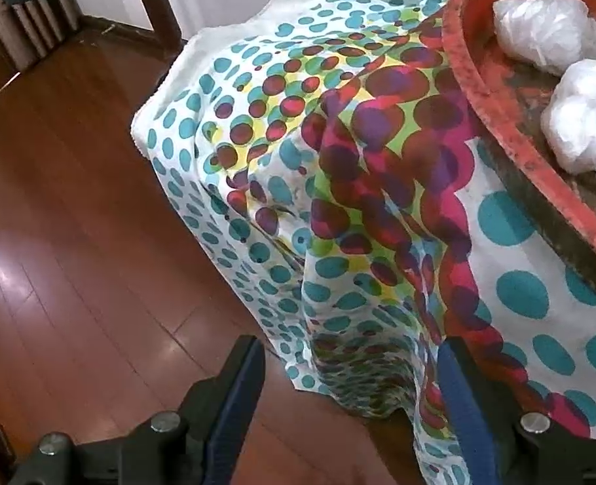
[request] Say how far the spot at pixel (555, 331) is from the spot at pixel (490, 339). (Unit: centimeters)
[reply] 3.9 cm
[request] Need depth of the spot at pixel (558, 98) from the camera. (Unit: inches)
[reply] 5.4 in
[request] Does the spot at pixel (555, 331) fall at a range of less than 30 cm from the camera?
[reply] yes
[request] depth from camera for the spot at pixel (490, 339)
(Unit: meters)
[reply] 0.169 m
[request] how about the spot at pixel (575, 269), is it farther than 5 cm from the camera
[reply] yes
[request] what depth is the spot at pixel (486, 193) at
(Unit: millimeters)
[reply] 149 mm
